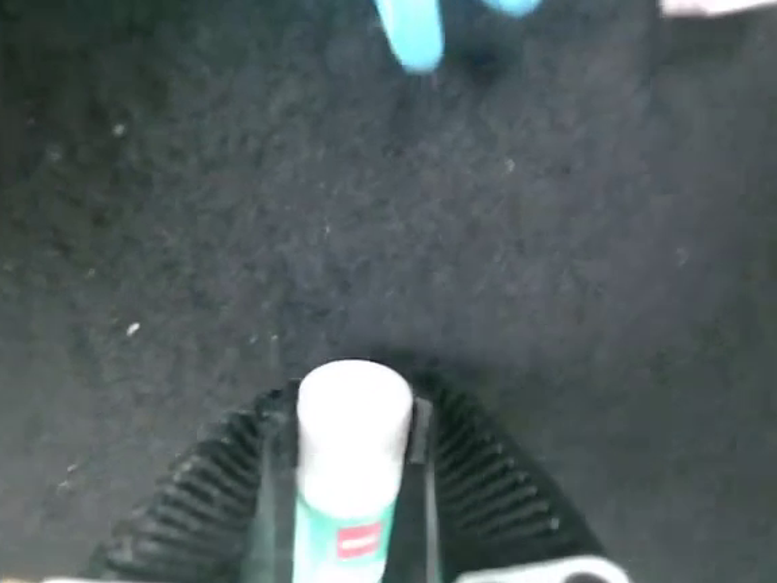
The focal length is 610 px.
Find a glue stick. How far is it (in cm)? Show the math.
Pixel: (354, 401)
Edge pixels: (296, 502), (393, 506)
Size in the image = sqrt((393 - 296)**2 + (506 - 502)**2) = 97 px
Physical size ~ 2.0 cm
Depth = focal length * physical size / size in the image = 610 * 2.0 / 97 = 12.6 cm
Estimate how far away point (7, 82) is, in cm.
11.2
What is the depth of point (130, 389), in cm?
14.1
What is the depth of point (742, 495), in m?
0.155
